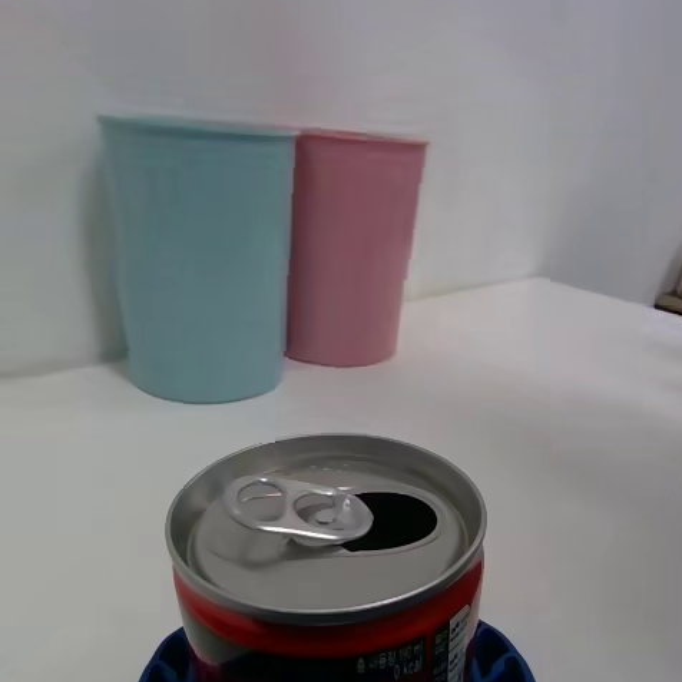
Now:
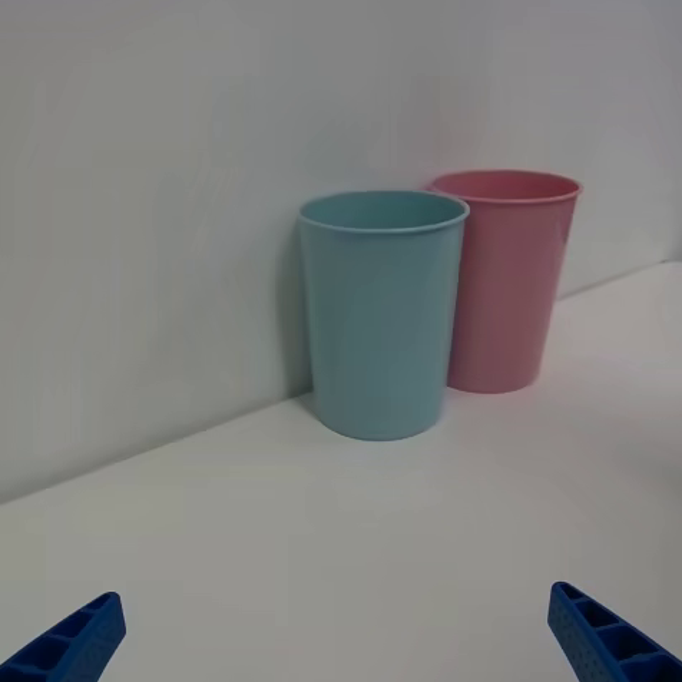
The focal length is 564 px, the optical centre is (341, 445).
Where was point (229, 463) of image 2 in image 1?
[0, 421]
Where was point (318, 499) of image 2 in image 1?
[103, 459]
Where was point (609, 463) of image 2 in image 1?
[457, 432]
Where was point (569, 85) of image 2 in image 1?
[425, 63]
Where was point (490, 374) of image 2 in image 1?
[337, 344]
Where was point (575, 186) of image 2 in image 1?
[424, 144]
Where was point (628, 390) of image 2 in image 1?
[484, 371]
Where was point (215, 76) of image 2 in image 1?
out of view
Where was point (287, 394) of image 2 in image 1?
[99, 357]
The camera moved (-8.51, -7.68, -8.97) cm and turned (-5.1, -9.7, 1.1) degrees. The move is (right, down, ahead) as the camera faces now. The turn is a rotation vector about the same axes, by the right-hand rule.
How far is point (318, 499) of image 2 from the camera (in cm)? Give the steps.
In image 1: (103, 459)
Lens distortion: small
Without the rotation = (103, 459) rotated by (5.1, 9.7, -1.1) degrees = (209, 413)
Shift in x = 209 - 318 = -109 px
Pixels from centre = 209 - 341 = -132 px
Depth = (focal length · move right - pixels from centre · move ahead) / shift = (564 · (-8.51) - (-132) · (-8.97)) / (-109) = (-4799.64 - 1184.04) / (-109) = -5983.68 / (-109) = 54.9 cm
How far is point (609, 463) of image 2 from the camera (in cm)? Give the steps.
In image 1: (457, 432)
Lens distortion: small
Without the rotation = (457, 432) rotated by (5.1, 9.7, -1.1) degrees = (562, 376)
Shift in y = 376 - 463 = -87 px
Pixels from centre = 376 - 445 = -69 px
Depth = (focal length · move down - pixels from centre · move ahead) / shift = (564 · (-7.68) - (-69) · (-8.97)) / (-87) = (-4331.52 - 618.93) / (-87) = -4950.45 / (-87) = 56.9 cm
